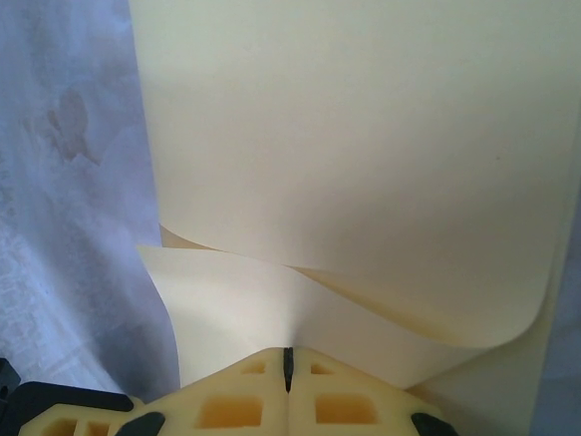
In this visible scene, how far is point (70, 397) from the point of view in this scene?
13.8cm

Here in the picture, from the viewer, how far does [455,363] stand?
0.222ft

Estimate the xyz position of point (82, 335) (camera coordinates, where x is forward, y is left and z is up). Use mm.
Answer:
(208, 112, -63)

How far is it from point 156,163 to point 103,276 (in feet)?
0.254

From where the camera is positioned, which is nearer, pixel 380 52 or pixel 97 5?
pixel 380 52

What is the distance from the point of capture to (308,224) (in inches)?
3.25

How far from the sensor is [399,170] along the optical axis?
2.61 inches

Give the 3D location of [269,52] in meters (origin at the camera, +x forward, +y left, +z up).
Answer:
(0.079, 0.004, 0.033)

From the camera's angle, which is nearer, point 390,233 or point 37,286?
point 390,233

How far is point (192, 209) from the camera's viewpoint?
110mm

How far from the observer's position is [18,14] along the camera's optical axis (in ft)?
0.527

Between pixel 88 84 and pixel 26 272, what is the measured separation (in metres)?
0.183

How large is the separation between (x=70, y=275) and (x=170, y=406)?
16.0 centimetres

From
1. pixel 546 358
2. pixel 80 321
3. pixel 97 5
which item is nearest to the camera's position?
pixel 546 358

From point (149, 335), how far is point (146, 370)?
0.069 ft

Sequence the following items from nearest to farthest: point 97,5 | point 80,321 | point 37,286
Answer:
1. point 97,5
2. point 80,321
3. point 37,286

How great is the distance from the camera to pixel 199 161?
0.336 feet

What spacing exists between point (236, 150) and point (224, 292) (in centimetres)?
4.0

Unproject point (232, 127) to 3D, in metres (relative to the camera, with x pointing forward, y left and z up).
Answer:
(0.091, 0.013, 0.021)

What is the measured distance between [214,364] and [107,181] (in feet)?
0.250

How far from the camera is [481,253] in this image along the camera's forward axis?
0.060 meters

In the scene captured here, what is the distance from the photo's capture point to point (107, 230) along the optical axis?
15.3 cm

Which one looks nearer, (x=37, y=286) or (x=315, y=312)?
(x=315, y=312)
